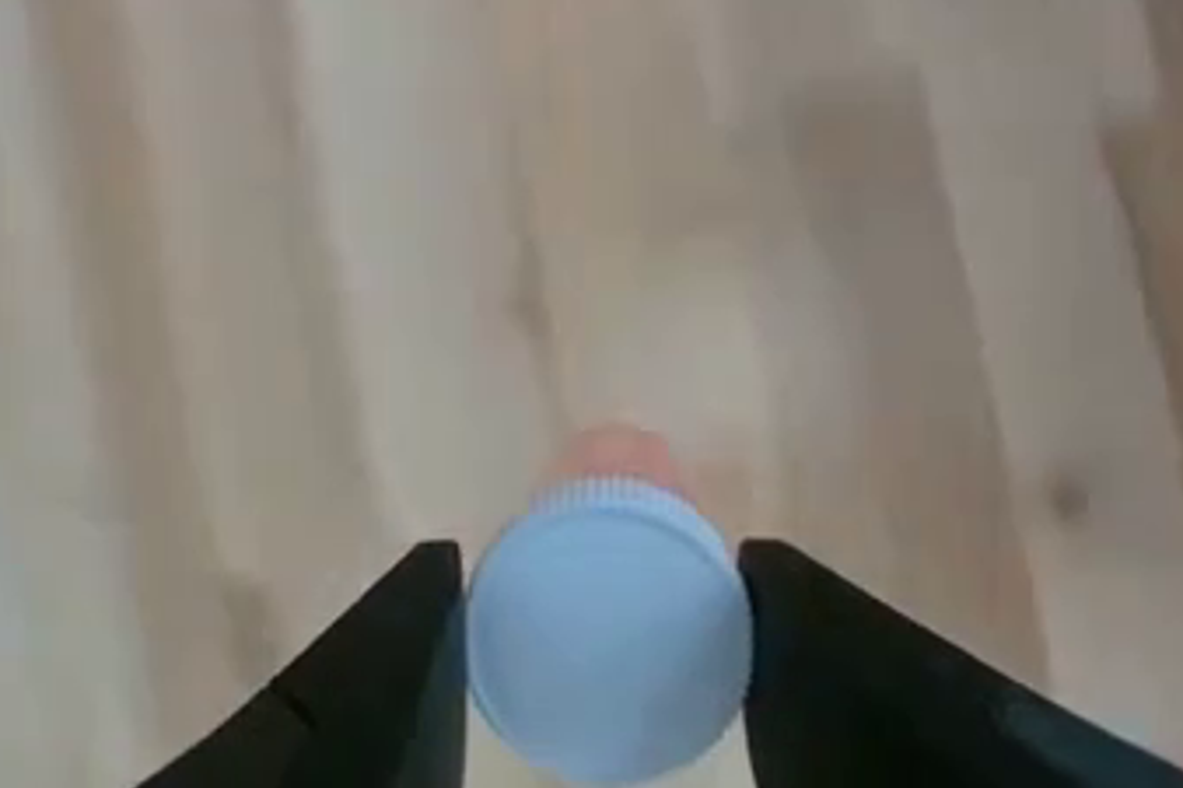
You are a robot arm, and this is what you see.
Quick one: depth of the small white-capped bottle at pixel (603, 632) in centimetres? Roughly is fine.
Answer: 10 centimetres
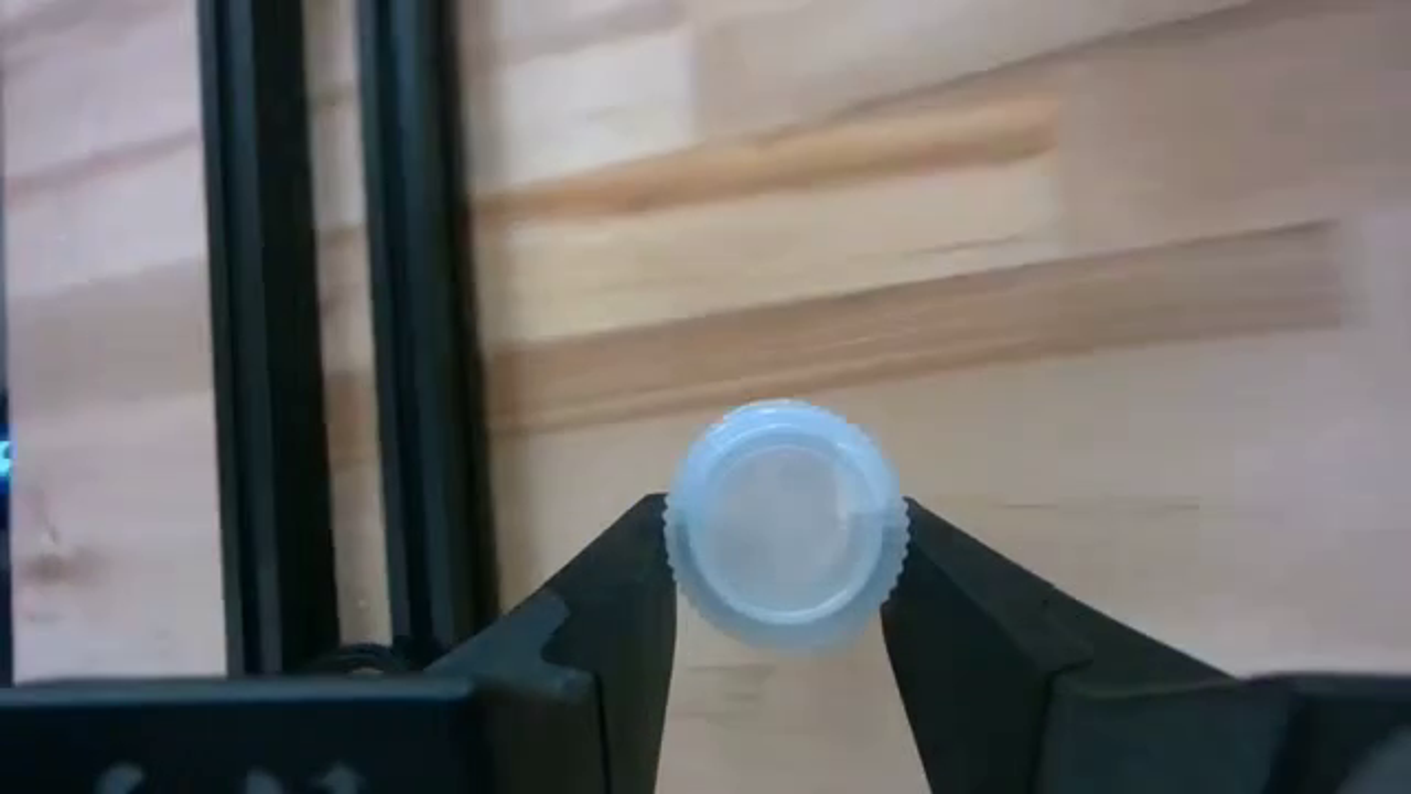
Quick one: depth of the white-capped bottle at pixel (785, 523) in centimetres? Roughly is fine.
Answer: 8 centimetres
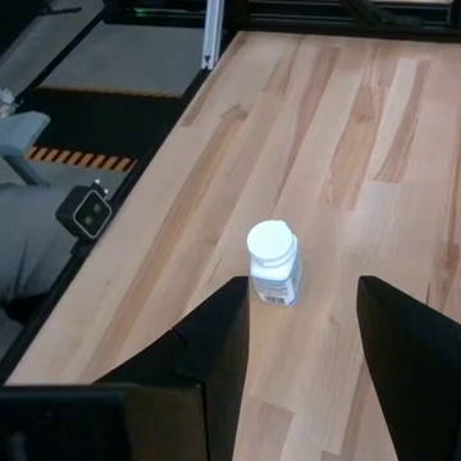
Quick one: depth of the white bottle at pixel (273, 261) in centimetres? Roughly is fine.
Answer: 35 centimetres
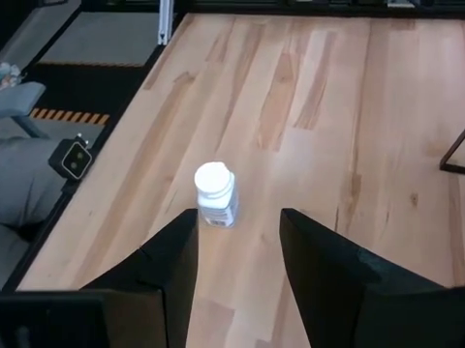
Quick one: depth of the small white bottle at pixel (216, 194) in centimetres? Roughly is fine.
Answer: 34 centimetres
